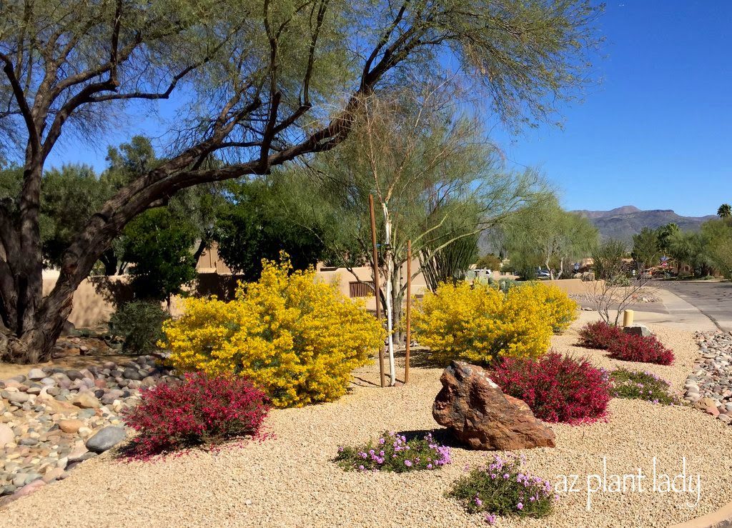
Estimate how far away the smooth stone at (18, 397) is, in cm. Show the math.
Opposite edges: (7, 397), (29, 398)
Real span ≈ 29.1 cm
Span in pixels = √((29 - 7)² + (398 - 397)²) = 22 px
Focal length ≈ 620 px
Depth = focal length × real span / span in pixels = 620 × 29.1 / 22 = 820.1 cm
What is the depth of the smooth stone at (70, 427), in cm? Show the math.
Opposite edges: (58, 425), (83, 425)
Real span ≈ 31.6 cm
Span in pixels = 83 - 58 = 25 px
Depth = focal length × real span / span in pixels = 620 × 31.6 / 25 = 783.7 cm
